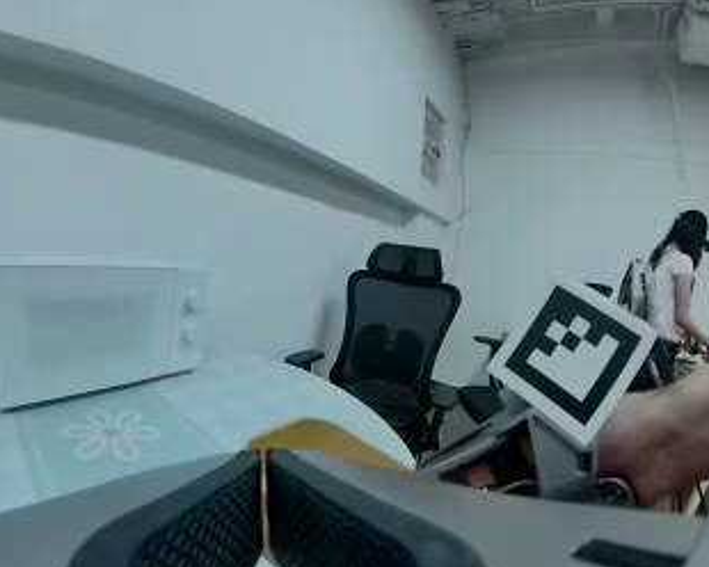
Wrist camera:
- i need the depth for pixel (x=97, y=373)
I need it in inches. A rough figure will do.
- 20 in, roughly.
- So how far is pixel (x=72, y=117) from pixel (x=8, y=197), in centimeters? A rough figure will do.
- Roughly 28 cm.
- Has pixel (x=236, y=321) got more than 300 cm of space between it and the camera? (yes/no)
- no
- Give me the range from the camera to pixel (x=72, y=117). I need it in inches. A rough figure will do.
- The camera is 26 in from pixel (x=72, y=117).
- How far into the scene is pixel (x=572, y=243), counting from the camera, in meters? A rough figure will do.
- Around 2.59 m.
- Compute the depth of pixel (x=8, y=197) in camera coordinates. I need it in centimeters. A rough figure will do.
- Pixel (x=8, y=197) sits about 55 cm away.
